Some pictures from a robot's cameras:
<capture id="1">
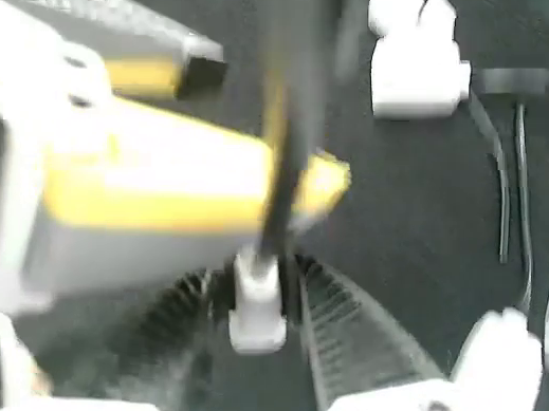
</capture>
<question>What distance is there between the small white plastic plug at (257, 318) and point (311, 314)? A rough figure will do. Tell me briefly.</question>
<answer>Around 21 millimeters, point to point.</answer>
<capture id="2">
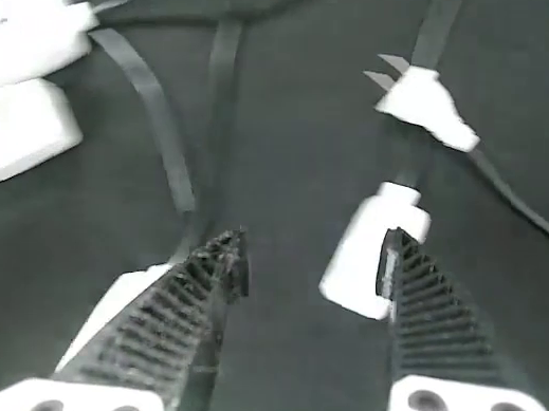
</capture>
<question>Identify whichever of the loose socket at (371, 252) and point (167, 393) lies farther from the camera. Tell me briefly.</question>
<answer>The loose socket at (371, 252).</answer>
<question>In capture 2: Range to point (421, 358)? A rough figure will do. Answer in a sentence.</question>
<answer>I'd say 86 millimeters.</answer>
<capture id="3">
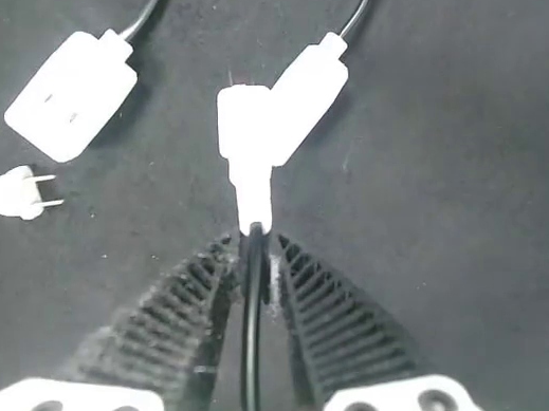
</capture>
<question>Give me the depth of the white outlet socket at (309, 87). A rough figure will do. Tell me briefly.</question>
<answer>Estimated at 190 millimeters.</answer>
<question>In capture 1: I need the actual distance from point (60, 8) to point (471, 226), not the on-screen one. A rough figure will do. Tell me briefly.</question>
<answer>About 223 millimeters.</answer>
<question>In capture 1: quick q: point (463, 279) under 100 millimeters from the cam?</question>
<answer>No</answer>
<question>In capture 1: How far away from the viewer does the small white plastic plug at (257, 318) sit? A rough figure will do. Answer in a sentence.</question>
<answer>The camera is 120 millimeters from the small white plastic plug at (257, 318).</answer>
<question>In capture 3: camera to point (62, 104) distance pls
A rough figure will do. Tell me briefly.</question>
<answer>Somewhere near 202 millimeters.</answer>
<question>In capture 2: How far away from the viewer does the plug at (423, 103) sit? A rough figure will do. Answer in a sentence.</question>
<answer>I'd estimate 208 millimeters.</answer>
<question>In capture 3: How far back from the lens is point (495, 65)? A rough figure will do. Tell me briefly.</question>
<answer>About 210 millimeters.</answer>
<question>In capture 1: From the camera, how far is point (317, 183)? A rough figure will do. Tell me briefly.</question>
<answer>About 98 millimeters from the camera.</answer>
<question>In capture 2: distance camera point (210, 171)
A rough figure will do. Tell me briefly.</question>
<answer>About 223 millimeters from the camera.</answer>
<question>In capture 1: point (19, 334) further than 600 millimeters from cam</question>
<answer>No</answer>
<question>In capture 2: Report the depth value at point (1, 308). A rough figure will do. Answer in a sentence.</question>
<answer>I'd say 223 millimeters.</answer>
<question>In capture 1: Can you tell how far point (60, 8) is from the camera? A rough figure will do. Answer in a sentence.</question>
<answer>It's 105 millimeters away.</answer>
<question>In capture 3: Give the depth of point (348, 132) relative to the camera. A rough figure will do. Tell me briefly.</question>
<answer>Depth: 222 millimeters.</answer>
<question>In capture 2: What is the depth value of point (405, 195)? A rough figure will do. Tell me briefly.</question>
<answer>Depth: 201 millimeters.</answer>
